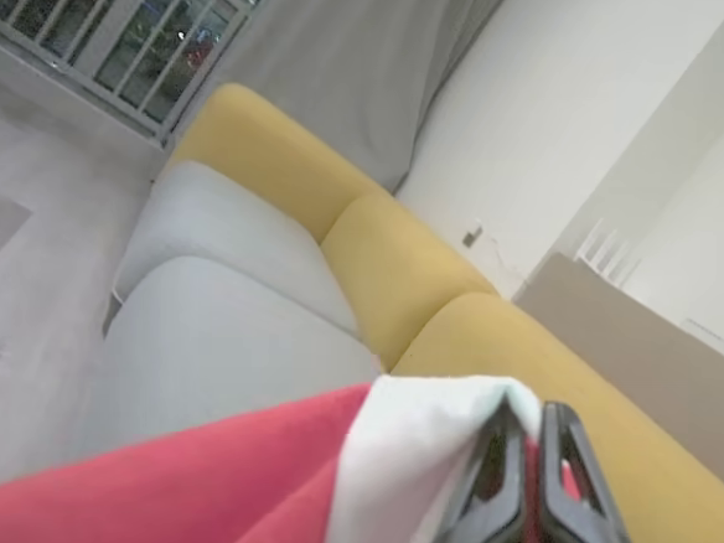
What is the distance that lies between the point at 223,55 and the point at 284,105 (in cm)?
36.8

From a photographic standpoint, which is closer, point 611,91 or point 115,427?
point 115,427

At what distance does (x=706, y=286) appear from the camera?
68.44 inches

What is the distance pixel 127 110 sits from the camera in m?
3.736

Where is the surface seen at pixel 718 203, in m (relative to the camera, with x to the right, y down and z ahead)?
(1.169, -0.236, 1.879)

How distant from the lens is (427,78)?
3.563 metres

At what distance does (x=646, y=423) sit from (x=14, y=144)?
2522 mm

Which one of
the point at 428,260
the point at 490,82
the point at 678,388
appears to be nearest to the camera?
the point at 678,388

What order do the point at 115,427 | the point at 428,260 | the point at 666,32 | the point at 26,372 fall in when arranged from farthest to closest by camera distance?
the point at 666,32
the point at 428,260
the point at 26,372
the point at 115,427

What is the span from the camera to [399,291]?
188.9 centimetres

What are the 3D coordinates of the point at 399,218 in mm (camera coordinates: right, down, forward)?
(145, -191, 2362)

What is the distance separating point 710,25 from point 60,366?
2.143 metres

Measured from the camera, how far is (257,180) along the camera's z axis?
9.141ft

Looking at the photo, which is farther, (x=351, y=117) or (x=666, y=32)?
(x=351, y=117)

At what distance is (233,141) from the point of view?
2752mm

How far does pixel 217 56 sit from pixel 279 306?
263.3cm

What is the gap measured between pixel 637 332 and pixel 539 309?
42.4 cm

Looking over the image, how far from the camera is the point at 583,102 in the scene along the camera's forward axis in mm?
2375

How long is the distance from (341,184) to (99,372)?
1675 millimetres

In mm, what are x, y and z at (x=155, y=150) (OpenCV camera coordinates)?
(-1055, -630, 3767)

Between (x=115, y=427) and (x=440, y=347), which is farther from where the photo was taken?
(x=440, y=347)

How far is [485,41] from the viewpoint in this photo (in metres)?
3.668

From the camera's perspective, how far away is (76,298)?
1.874 m
